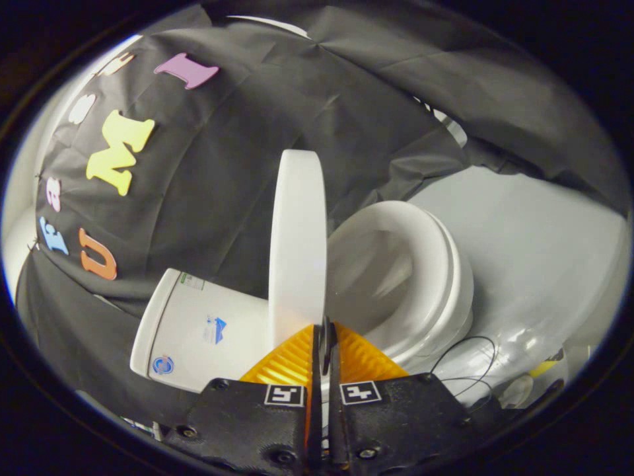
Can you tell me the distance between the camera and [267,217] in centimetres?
99.7

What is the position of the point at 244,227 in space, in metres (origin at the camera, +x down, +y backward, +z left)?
(-0.057, -0.980, 0.350)

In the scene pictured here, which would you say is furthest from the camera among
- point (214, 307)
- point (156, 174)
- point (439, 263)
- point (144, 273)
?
point (144, 273)

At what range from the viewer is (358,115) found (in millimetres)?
766

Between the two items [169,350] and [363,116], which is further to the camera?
[363,116]

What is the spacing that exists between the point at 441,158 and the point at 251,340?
1087mm

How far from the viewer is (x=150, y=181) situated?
68.0 cm

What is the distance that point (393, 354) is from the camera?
0.732ft

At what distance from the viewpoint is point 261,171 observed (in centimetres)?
87.2

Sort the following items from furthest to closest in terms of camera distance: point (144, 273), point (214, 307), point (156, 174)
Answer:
point (144, 273) → point (156, 174) → point (214, 307)

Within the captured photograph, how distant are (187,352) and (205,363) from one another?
0.045 m

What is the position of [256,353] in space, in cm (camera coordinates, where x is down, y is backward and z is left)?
(31.4, -42.1, 14.5)

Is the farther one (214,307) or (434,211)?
(434,211)

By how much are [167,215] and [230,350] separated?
755 millimetres

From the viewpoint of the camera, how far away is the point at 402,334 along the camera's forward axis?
229 millimetres

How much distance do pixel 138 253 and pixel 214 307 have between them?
2.420ft

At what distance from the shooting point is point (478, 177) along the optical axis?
64.8cm

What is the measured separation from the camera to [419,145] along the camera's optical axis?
822 millimetres

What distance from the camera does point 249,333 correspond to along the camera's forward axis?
1.520 ft

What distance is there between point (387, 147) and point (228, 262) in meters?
1.032

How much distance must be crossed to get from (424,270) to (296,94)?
89.2cm

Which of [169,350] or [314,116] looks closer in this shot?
[169,350]

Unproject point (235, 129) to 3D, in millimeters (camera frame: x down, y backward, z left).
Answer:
(-521, -734, 343)
